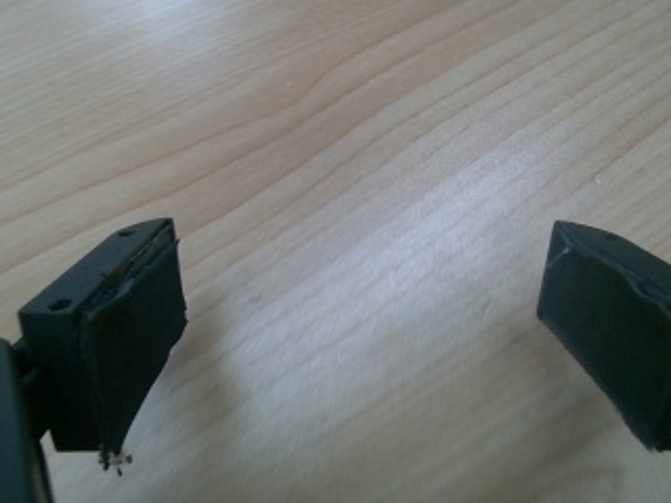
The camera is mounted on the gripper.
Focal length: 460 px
what depth is the surface at (210, 330) at
[1] 15.3 centimeters
[2] 10.8 centimeters
-> [2] 10.8 centimeters
In this photo, does the surface at (569, 139) lie less than 20 centimeters from the point the shot was taken from?
[1] No
[2] Yes
-> [2] Yes
How far into the scene is the surface at (430, 472), counting from the camera?
[1] 9.5 centimeters
[2] 4.9 centimeters
[3] 2.5 centimeters
-> [1] 9.5 centimeters
What is the depth value of the surface at (500, 472)?
[1] 40.6 centimeters
[2] 19.6 centimeters
[3] 9.4 centimeters
[4] 4.6 centimeters
-> [3] 9.4 centimeters
Say the depth of the surface at (602, 330).
[1] 14.4 centimeters
[2] 7.9 centimeters
-> [2] 7.9 centimeters
